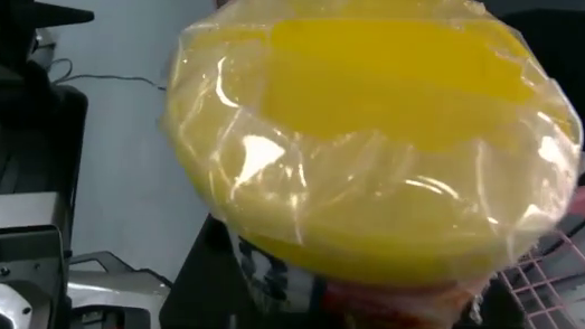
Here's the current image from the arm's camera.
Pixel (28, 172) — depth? 48.7 centimeters
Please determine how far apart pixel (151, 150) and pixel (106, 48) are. 64.3 centimeters
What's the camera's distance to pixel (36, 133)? 52.0 centimeters
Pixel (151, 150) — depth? 125.7 centimeters
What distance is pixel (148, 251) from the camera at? 105.8 centimeters
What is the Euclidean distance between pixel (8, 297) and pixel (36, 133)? 22.9 centimeters
